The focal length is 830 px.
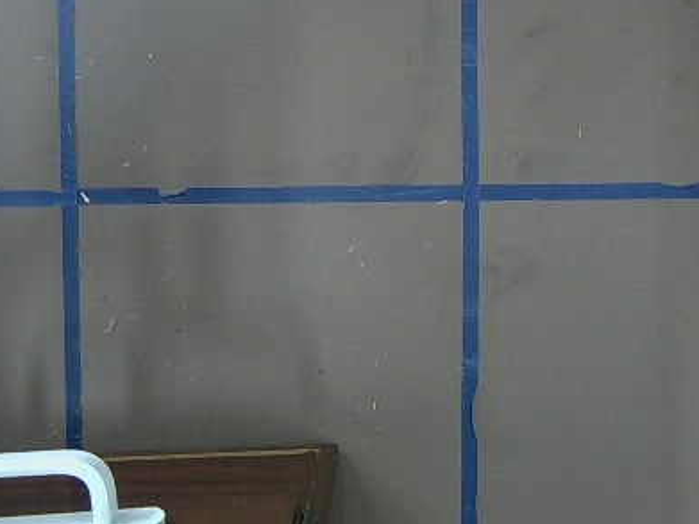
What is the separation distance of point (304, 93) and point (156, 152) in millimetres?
98

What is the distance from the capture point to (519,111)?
19.86 inches

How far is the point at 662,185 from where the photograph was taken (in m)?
0.51

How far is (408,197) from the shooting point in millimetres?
509

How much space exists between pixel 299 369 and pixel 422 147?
15.6cm

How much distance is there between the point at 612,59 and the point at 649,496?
0.27m

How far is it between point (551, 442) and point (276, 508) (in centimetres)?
18.9

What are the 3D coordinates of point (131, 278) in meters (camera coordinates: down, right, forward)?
(0.010, -0.135, 0.515)

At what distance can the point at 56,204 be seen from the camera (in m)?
0.51

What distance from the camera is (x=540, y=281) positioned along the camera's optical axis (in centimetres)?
51.0

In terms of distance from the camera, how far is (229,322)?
51.5 cm

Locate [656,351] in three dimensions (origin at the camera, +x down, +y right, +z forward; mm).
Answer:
(55, 191, 511)

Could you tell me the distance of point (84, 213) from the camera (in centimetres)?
51.3

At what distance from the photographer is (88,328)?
51.7cm

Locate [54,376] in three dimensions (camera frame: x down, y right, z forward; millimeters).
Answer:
(71, -184, 519)

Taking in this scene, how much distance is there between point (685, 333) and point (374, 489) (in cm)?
21.6

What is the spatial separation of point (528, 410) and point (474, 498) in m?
0.07

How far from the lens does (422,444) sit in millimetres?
517
